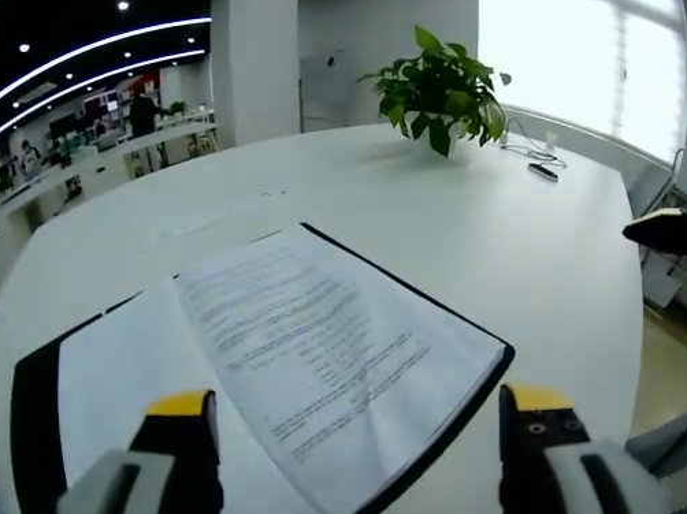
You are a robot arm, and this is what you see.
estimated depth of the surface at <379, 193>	20 inches
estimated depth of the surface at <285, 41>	88 inches
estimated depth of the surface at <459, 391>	7 inches
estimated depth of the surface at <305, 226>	16 inches
